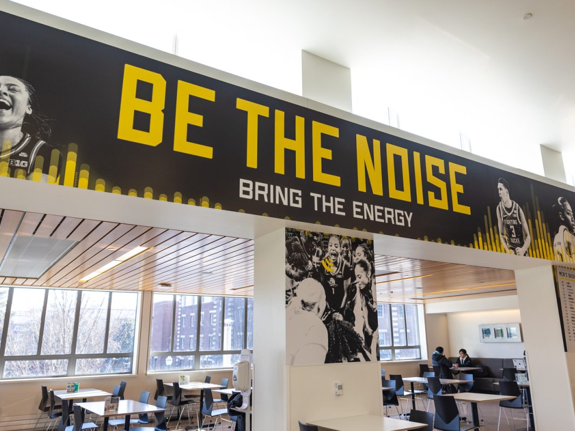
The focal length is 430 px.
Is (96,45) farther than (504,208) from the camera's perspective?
No

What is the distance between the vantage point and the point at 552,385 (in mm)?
5820

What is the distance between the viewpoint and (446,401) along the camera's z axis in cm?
576

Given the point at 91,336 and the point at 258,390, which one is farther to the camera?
the point at 91,336

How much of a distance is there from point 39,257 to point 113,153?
3.49 m

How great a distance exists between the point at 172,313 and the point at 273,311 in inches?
287

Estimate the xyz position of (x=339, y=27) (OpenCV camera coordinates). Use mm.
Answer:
(499, -1796, 4122)

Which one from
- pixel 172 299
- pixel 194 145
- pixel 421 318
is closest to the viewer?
pixel 194 145

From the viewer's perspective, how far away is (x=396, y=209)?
433 centimetres

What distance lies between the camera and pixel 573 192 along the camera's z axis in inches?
260

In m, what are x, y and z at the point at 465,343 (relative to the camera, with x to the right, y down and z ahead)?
(5.72, 4.12, 13.79)

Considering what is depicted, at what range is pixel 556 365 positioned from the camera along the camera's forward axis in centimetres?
581

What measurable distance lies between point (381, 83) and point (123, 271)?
4.66 meters

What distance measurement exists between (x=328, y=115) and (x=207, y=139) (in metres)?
1.33

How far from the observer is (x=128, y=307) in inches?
392

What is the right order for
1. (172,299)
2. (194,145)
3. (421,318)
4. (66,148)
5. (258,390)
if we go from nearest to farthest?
1. (66,148)
2. (194,145)
3. (258,390)
4. (172,299)
5. (421,318)

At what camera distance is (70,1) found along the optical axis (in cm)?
385

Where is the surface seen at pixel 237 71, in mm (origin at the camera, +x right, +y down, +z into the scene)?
(-560, -1608, 4856)

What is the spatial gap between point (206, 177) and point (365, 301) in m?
2.00

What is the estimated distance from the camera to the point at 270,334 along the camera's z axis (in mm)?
3837

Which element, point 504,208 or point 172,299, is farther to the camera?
point 172,299

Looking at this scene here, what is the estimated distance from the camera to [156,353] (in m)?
9.98

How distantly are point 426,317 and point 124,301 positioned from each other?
945cm
